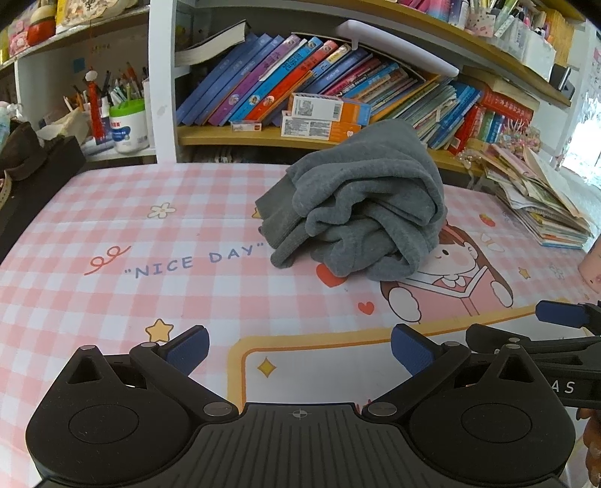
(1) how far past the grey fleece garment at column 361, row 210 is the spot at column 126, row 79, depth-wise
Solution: The gap is 19.6 centimeters.
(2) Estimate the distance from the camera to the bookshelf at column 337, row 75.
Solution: Estimated at 44.2 centimeters.
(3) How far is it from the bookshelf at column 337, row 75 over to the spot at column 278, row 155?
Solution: Best guess: 19.7 centimeters.
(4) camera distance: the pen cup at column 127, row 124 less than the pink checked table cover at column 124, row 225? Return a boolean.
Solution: false
